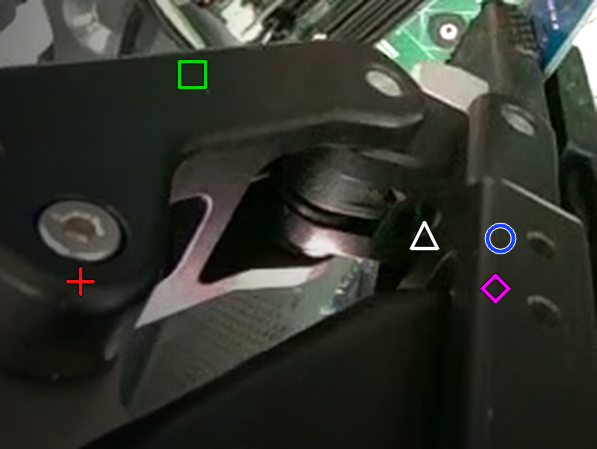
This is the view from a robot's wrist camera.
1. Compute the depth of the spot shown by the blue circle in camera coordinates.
Along the camera's viewing axis, the spot shown by the blue circle is 91 mm out.
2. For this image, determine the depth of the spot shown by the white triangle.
The distance from the camera to the spot shown by the white triangle is 112 mm.
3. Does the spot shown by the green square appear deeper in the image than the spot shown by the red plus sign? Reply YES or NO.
YES
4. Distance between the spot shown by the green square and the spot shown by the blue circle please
Between the spot shown by the green square and the spot shown by the blue circle, the distance is 39 mm.
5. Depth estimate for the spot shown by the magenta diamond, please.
The spot shown by the magenta diamond is at a depth of 84 mm.
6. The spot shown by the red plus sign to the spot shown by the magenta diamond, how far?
As the crow flies, the spot shown by the red plus sign to the spot shown by the magenta diamond is 36 mm.
